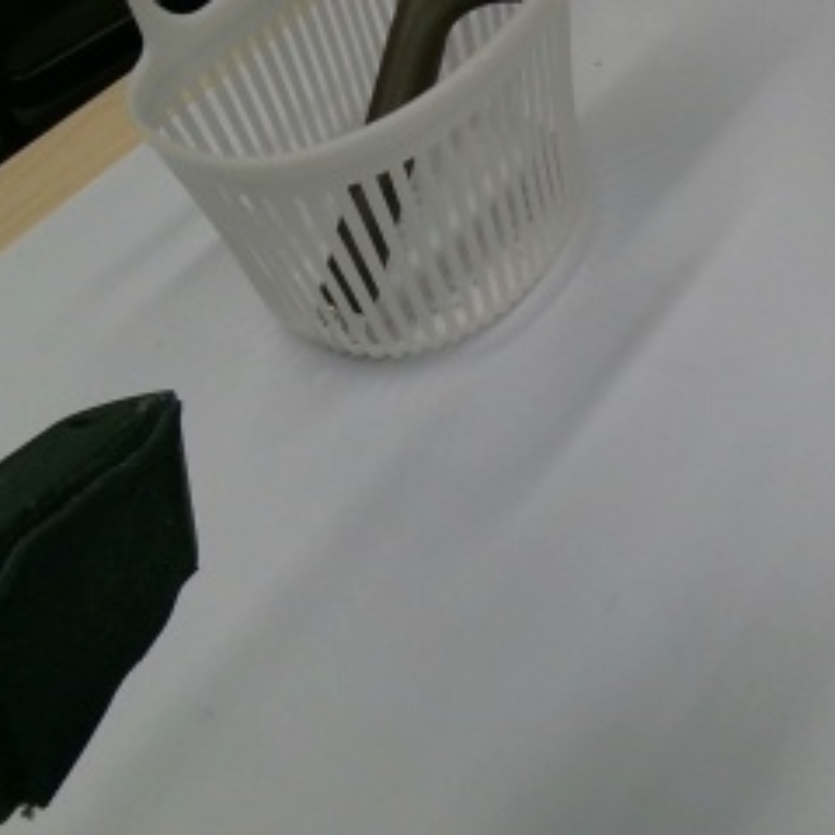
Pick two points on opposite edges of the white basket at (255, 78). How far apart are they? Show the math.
Real span ~ 12.5 cm
Opposite edges: (179, 179), (579, 179)
Apparent span = 579 - 179 = 400 px
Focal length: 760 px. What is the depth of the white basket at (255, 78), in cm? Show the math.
Depth = focal length * real span / apparent span = 760 * 12.5 / 400 = 23.8 cm
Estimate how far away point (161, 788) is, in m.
0.186
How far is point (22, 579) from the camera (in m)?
0.063
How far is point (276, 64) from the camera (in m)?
0.237
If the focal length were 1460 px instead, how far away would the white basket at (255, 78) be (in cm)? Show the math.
Depth = focal length * real span / apparent span = 1460 * 12.5 / 400 = 45.6 cm
